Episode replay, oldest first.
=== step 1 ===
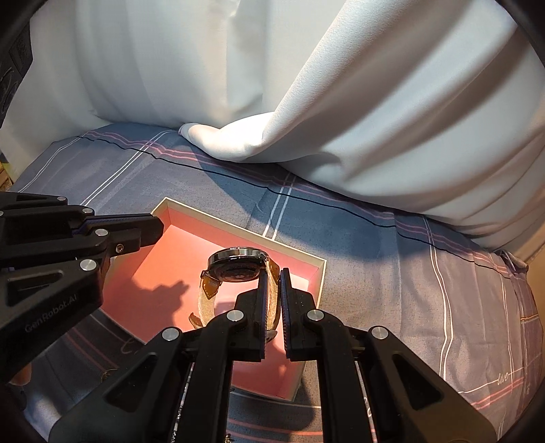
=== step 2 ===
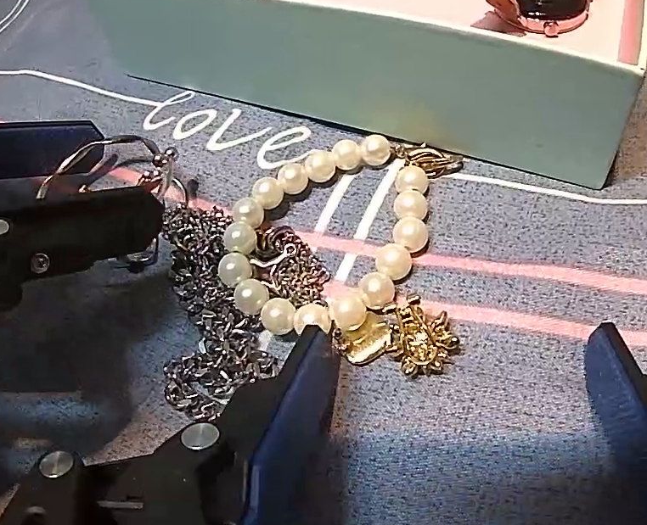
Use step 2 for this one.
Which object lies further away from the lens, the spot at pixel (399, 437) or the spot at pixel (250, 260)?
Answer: The spot at pixel (250, 260)
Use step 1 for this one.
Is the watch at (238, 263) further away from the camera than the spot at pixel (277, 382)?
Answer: No
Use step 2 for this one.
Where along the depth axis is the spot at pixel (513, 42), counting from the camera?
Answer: 11 centimeters
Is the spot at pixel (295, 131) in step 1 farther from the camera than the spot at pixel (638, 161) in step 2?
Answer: Yes
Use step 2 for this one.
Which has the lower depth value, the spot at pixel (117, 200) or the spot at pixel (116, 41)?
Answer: The spot at pixel (117, 200)
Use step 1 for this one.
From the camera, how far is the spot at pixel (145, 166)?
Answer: 34 centimeters
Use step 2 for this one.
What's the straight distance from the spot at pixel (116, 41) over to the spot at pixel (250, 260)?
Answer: 12 centimeters
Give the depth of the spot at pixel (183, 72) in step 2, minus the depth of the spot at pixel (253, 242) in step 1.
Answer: -4 centimeters
